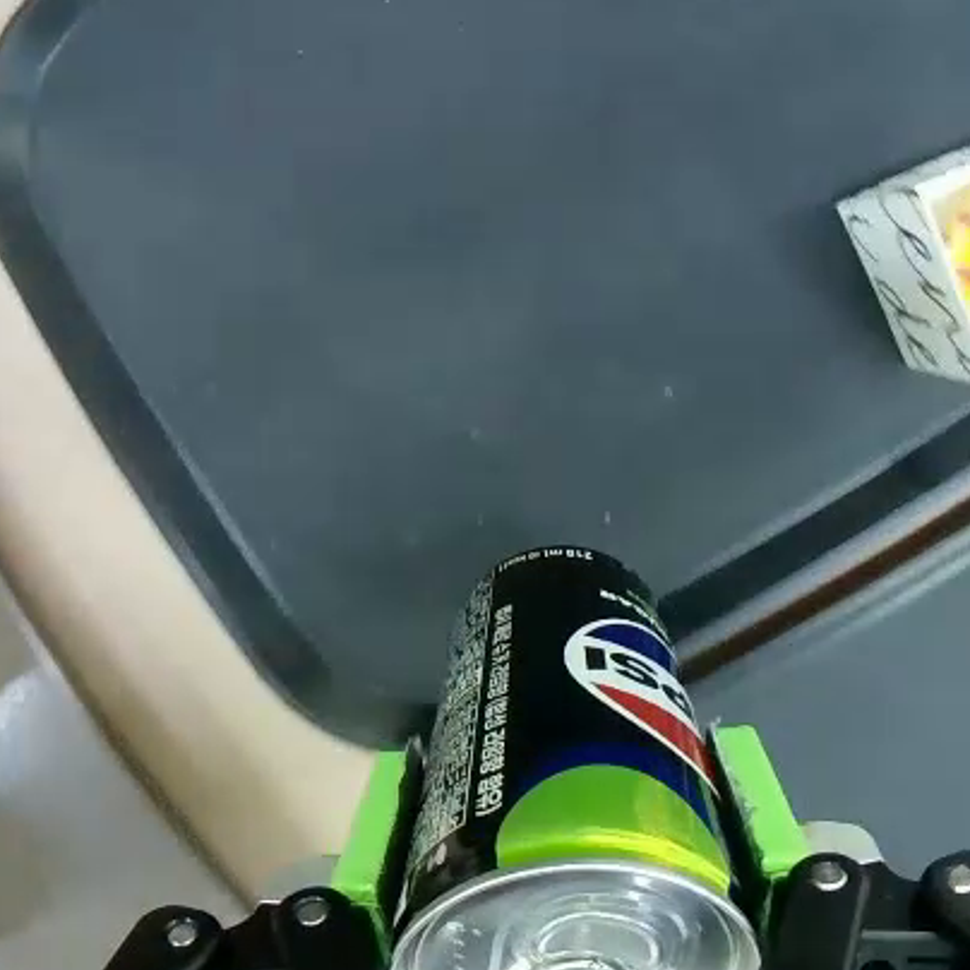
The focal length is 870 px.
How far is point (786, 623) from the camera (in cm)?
25.4
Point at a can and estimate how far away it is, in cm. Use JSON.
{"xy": [575, 932], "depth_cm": 10.2}
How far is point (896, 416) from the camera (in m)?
0.238
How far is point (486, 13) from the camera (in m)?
0.207
